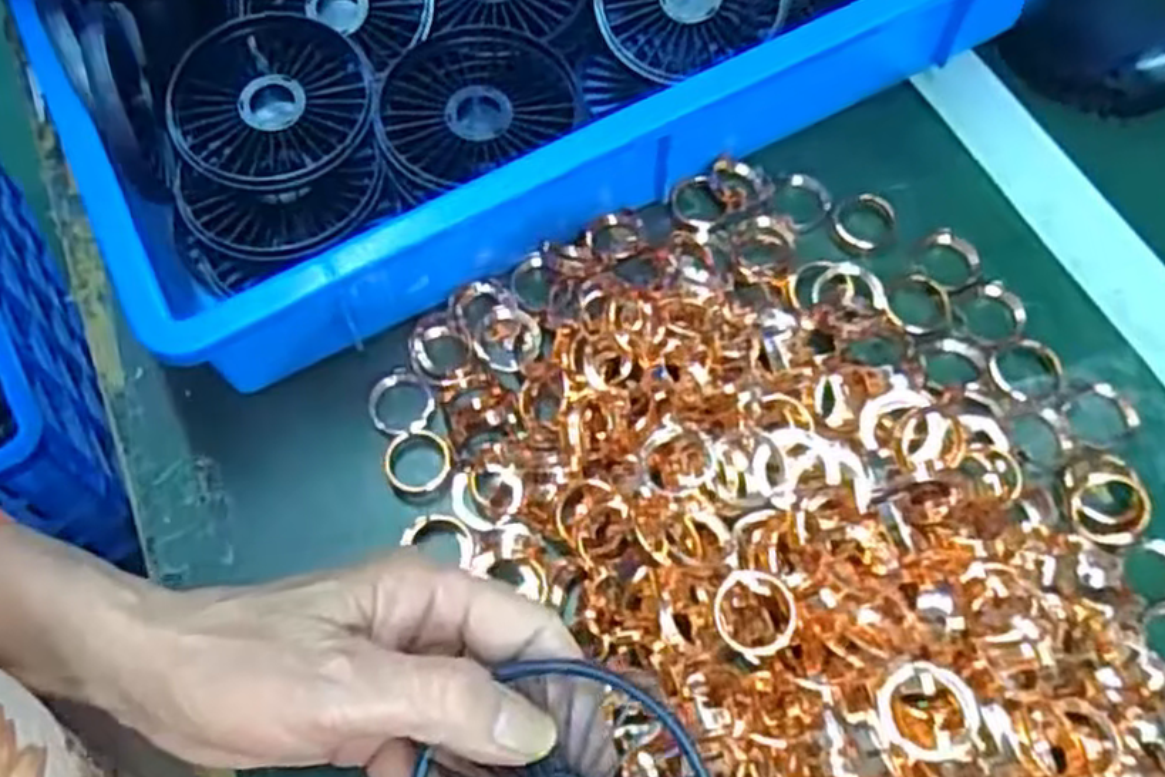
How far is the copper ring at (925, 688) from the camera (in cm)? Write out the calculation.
Edge pixels: (876, 710), (979, 710)
Real span ≈ 3.2 cm
Span in pixels = 979 - 876 = 103 px
Focal length ≈ 980 px
Depth = focal length · real span / span in pixels = 980 · 3.2 / 103 = 30.4 cm
